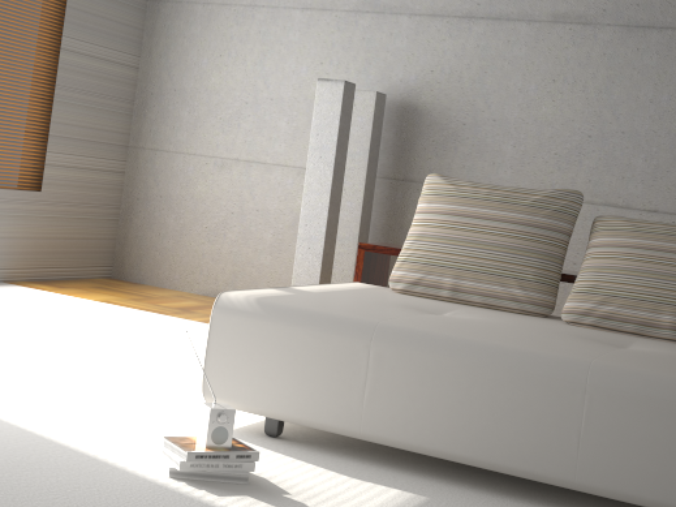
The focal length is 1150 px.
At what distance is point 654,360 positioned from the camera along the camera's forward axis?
427 cm

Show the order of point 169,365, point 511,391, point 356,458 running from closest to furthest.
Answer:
point 511,391 → point 356,458 → point 169,365

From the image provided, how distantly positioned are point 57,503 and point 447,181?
3.02 metres

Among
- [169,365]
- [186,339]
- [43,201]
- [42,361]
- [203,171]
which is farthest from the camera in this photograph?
[203,171]

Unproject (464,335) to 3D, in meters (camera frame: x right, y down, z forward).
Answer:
(0.45, 0.29, 4.24)

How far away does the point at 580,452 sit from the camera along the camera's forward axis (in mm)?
3989

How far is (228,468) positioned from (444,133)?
4908mm

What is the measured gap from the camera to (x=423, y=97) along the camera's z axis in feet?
27.5

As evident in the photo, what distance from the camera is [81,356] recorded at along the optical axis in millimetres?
5663

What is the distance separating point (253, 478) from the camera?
12.7 feet

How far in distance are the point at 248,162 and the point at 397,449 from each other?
4.62 metres

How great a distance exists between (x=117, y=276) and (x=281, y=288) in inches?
182

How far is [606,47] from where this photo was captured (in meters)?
7.87

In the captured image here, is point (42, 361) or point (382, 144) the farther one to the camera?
point (382, 144)

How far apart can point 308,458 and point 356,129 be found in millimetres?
4239

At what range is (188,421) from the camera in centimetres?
459

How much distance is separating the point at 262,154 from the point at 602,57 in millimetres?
2641

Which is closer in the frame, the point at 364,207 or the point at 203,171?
the point at 364,207

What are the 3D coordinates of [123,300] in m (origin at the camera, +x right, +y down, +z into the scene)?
(-1.51, 0.33, 8.07)

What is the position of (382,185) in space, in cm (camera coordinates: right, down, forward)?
(32, -50, 850)

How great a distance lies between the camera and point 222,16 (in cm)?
901

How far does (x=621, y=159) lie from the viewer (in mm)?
7851
